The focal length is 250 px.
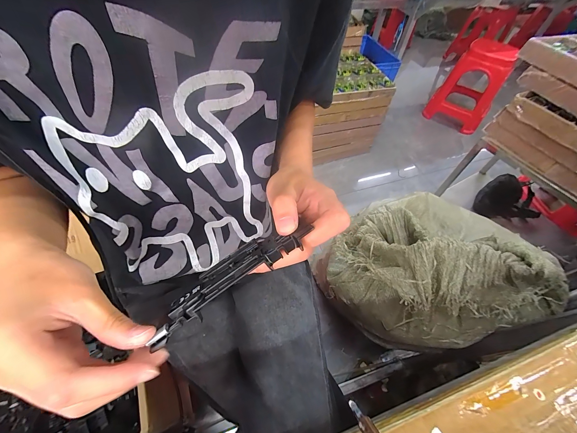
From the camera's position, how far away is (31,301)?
13.9 centimetres

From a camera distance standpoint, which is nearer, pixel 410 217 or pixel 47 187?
pixel 47 187

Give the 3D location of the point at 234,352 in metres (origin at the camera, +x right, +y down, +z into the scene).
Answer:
(-0.082, 0.207, 0.372)

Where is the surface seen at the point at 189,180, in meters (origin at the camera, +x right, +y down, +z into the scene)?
(-0.104, -0.038, 0.258)

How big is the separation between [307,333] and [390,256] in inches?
7.32

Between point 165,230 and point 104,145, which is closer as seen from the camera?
point 104,145

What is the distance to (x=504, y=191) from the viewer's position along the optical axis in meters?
1.130

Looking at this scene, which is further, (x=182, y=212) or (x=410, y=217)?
(x=410, y=217)

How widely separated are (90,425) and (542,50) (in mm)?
1440

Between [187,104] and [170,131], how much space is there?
0.094ft

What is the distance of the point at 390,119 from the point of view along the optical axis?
1.751m

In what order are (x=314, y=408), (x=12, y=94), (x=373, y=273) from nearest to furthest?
(x=12, y=94) → (x=314, y=408) → (x=373, y=273)

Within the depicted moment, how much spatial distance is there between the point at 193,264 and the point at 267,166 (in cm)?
17.0

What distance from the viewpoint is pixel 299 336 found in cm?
36.5

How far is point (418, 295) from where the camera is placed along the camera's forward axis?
38.2 cm

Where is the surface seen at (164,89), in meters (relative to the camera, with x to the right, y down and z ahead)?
(-0.098, -0.100, 0.194)

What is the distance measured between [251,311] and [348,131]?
117.8 centimetres

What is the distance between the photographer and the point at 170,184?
0.856 feet

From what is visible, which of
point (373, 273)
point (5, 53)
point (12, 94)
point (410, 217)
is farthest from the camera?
point (410, 217)

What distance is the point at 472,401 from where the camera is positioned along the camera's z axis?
0.520 feet

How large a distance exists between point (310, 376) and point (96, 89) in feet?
1.295

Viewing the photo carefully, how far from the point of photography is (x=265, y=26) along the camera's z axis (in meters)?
0.185

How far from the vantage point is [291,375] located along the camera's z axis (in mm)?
332
